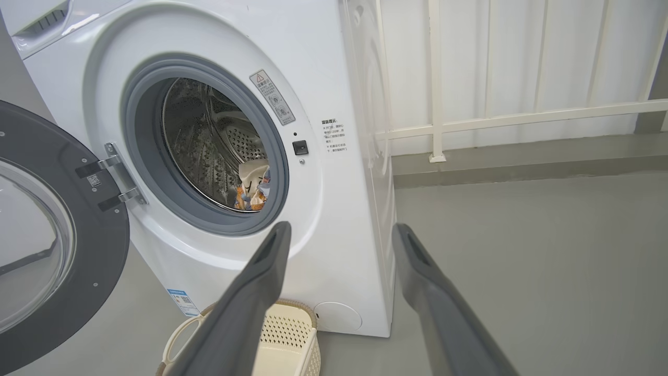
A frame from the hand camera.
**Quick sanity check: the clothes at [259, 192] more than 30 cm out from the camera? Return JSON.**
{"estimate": true}

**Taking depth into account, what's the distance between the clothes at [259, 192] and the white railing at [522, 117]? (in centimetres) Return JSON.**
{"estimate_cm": 101.3}

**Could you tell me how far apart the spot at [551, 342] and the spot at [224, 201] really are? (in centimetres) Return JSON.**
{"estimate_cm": 74.1}

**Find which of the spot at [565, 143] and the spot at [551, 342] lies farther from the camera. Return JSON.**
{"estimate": "spot at [565, 143]"}

